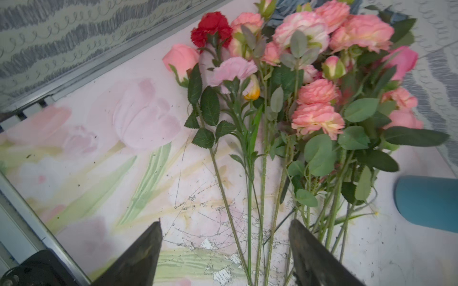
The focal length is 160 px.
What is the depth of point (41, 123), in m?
0.22
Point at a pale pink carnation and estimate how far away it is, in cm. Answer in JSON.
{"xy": [315, 116], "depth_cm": 22.6}
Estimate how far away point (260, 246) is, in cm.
26.9
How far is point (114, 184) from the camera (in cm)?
23.4
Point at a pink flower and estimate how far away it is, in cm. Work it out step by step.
Location: (365, 31)
Opposite edges: (361, 14), (361, 46)
Span in pixels = 46 − 14 = 32 px
Real span ≈ 4.4 cm
Distance = focal length × real span / span in pixels = 160 × 4.4 / 32 = 22.0 cm
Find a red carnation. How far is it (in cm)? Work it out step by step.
Location: (213, 23)
Opposite edges: (192, 29), (231, 29)
Span in pixels = 231 − 192 = 39 px
Real span ≈ 6.2 cm
Distance = focal length × real span / span in pixels = 160 × 6.2 / 39 = 25.4 cm
